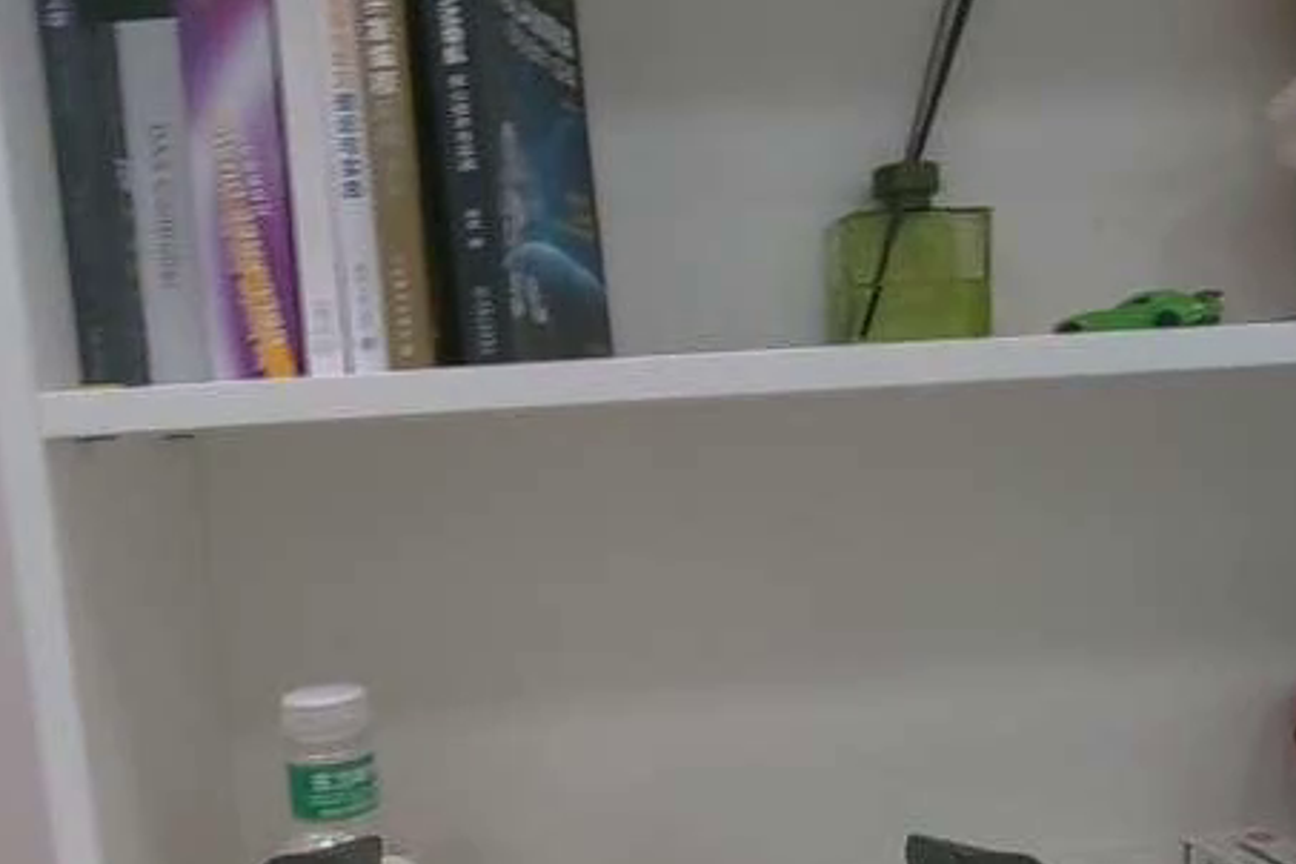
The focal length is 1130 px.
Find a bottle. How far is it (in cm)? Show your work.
Location: (911, 261)
Edges: (831, 251), (991, 251)
Apparent size = 991 - 831 = 160 px
Physical size ≈ 9.7 cm
Depth = focal length × physical size / apparent size = 1130 × 9.7 / 160 = 68.5 cm
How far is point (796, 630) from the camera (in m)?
0.745
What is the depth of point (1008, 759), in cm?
77.0
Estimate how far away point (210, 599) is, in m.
0.705
